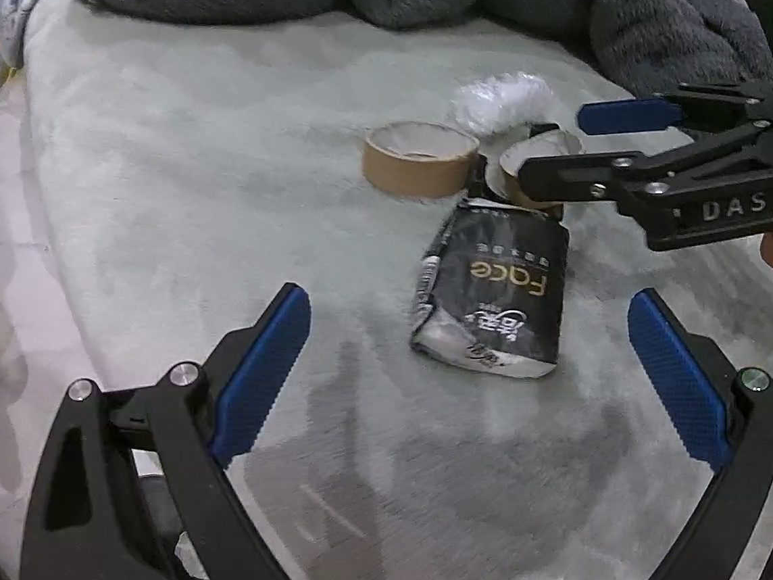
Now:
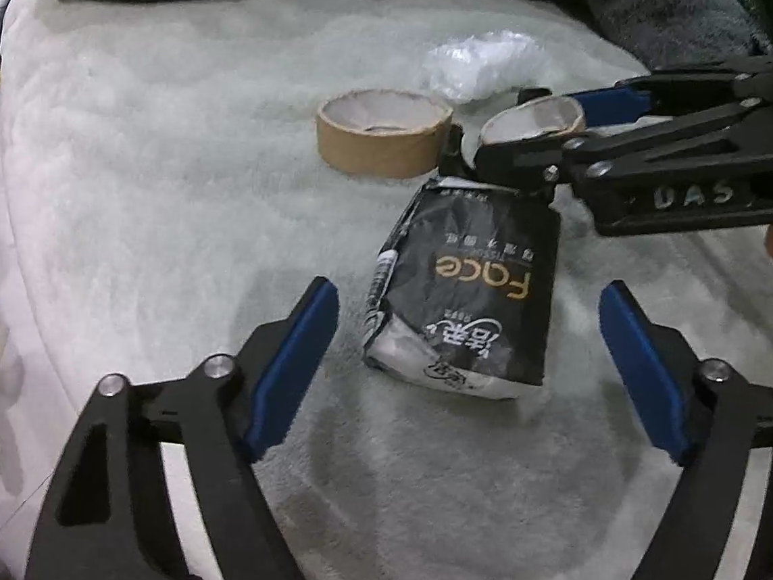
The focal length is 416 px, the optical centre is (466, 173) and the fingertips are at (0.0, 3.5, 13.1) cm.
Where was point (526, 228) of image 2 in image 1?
[541, 240]
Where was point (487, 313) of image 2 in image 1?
[513, 306]
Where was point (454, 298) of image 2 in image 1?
[487, 294]
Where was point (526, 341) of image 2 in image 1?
[544, 328]
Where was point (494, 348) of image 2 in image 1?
[520, 333]
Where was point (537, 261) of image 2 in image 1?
[551, 267]
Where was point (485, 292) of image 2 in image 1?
[511, 289]
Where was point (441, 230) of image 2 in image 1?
[474, 241]
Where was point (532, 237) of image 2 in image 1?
[547, 248]
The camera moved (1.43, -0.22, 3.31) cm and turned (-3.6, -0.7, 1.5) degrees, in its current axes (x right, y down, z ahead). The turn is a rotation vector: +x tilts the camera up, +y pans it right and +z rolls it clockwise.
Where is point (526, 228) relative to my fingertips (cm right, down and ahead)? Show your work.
Match in image 1: (541, 240)
Lens distortion: too large to triangulate
Depth by eye ≈ 14.3 cm
Right of the camera = (x − centre x) × depth ÷ focal length = (526 − 466) × 14.3 ÷ 416 = 2.1 cm
Down from the camera = (y − centre y) × depth ÷ focal length = (228 − 173) × 14.3 ÷ 416 = 1.9 cm
From the fingertips = (right, down, depth) − fingertips = (2.1, 1.9, 14.3) − (0.0, 3.5, 13.1) = (2.1, -1.6, 1.2) cm
Is that point where the fingertips would close? no
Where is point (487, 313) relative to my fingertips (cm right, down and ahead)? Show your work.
Match in image 1: (513, 306)
Lens distortion: small
Corrected for the turn = (513, 306) rotated by (3.6, 0.7, -1.5) degrees = (520, 277)
Parallax in y = 277 − 313 = -36 px
Pixels from centre = 277 − 173 = 104 px
Depth = (focal length × move down − pixels from centre × move ahead) ÷ parallax = (416 × (-0.22) − 104 × 3.31) ÷ (-36) = (-91.52 − 344.24) ÷ (-36) = -435.76 ÷ (-36) = 12.1 cm
Right of the camera = (x − centre x) × depth ÷ focal length = (487 − 466) × 12.1 ÷ 416 = 0.6 cm
Down from the camera = (y − centre y) × depth ÷ focal length = (313 − 173) × 12.1 ÷ 416 = 4.1 cm
From the fingertips = (right, down, depth) − fingertips = (0.6, 4.1, 12.1) − (0.0, 3.5, 13.1) = (0.6, 0.6, -1.0) cm
Is that point where the fingertips would close? yes
